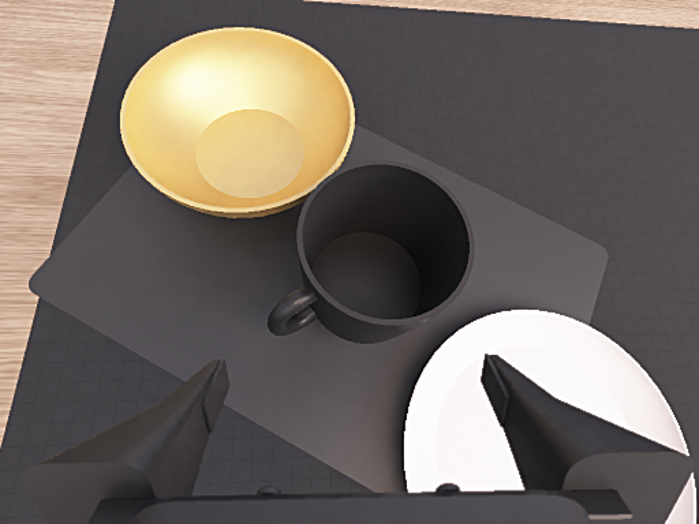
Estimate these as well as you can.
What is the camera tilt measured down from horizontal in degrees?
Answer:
69
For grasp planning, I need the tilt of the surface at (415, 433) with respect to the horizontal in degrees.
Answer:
33
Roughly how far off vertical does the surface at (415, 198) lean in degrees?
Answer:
2
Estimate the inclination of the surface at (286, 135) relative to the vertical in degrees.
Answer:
90
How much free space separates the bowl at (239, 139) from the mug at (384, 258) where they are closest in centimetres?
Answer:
1.4
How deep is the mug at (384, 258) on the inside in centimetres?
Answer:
8.2
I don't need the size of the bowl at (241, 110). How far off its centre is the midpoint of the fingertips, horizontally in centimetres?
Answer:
18.8
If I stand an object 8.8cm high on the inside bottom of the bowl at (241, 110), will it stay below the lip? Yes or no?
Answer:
no
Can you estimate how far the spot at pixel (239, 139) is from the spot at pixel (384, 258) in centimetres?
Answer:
14.7
